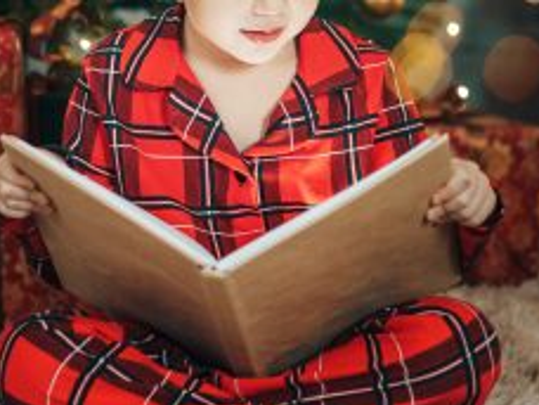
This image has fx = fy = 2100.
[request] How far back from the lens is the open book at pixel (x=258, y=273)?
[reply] 167.5 cm.
